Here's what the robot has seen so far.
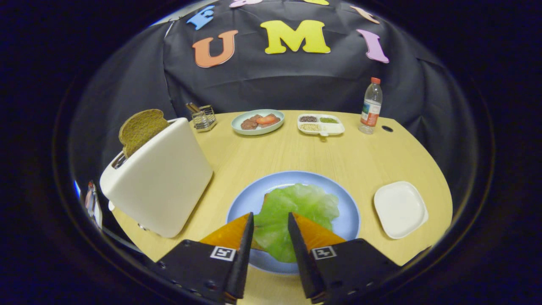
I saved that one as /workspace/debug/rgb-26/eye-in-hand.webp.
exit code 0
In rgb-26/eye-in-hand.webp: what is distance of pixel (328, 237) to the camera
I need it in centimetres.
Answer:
8.2 cm
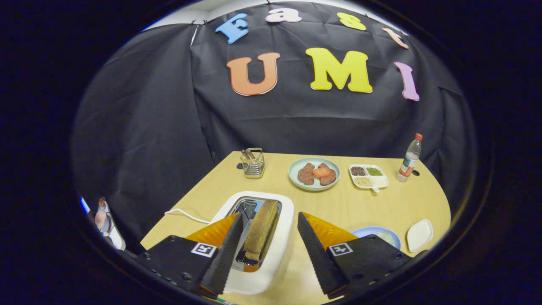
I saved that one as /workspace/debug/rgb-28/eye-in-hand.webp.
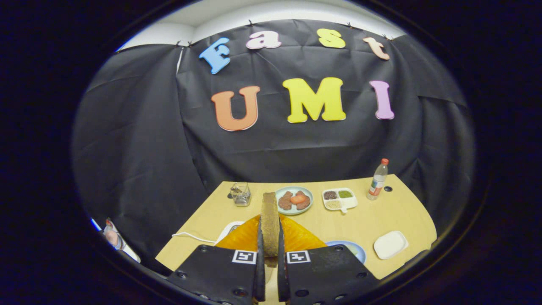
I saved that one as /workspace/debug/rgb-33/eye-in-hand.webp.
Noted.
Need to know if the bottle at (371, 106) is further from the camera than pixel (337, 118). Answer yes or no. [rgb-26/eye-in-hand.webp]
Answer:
no
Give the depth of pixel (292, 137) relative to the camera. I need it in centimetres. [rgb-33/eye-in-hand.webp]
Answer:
80.8 cm
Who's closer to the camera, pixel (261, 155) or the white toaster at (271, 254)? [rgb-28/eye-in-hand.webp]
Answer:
the white toaster at (271, 254)
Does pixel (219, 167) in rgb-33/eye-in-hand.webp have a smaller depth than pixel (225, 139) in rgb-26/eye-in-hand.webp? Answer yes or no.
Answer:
no
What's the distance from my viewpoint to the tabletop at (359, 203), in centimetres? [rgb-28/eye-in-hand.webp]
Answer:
35.3 cm
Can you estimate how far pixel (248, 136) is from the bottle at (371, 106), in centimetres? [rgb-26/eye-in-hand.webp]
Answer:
44.9 cm
